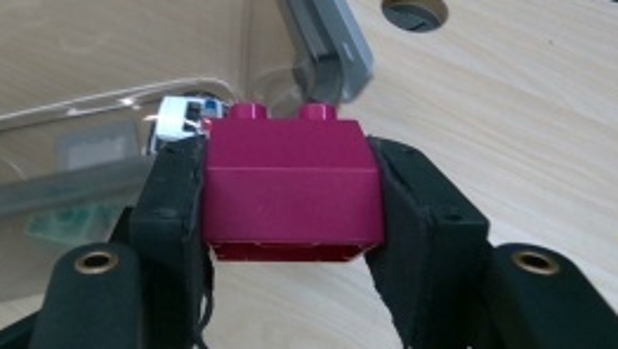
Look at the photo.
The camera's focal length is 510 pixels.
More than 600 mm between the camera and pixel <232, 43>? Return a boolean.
false
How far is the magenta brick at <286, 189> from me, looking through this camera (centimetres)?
9
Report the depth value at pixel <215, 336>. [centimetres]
26
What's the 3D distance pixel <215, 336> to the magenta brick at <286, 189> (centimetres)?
20
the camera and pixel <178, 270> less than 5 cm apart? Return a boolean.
false
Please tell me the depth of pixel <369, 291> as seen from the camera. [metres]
0.28
